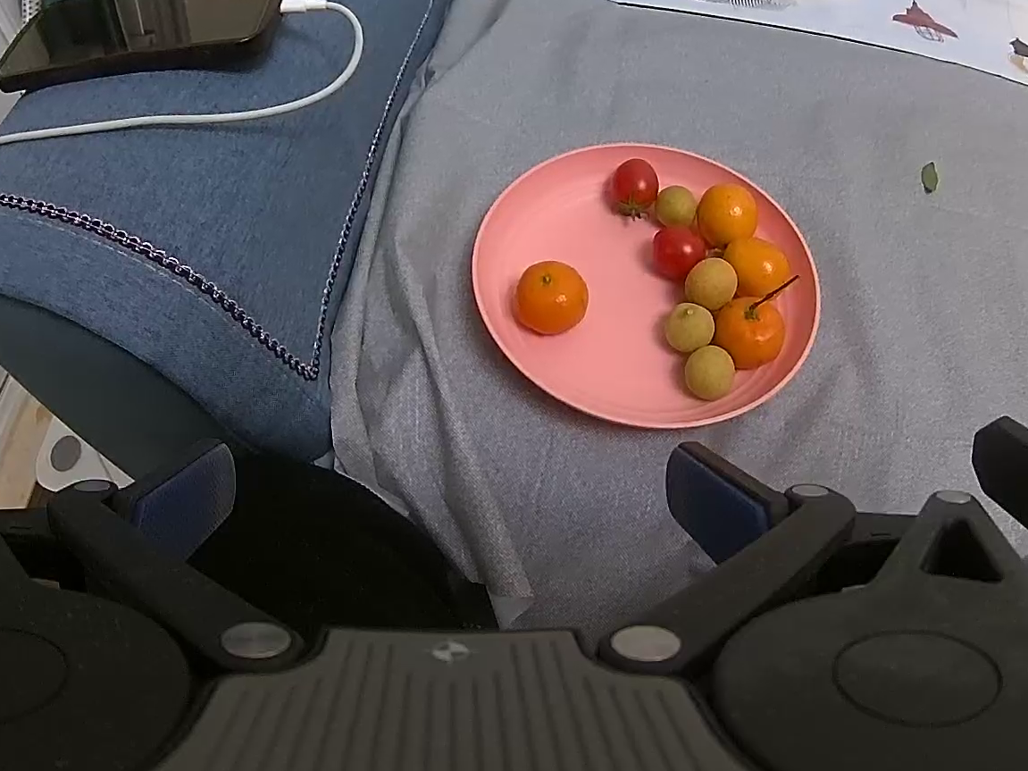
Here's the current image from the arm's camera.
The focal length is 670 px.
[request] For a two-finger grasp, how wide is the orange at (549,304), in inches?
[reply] 1.5 inches
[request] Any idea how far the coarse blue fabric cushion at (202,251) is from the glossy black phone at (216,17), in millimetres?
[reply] Roughly 126 millimetres.
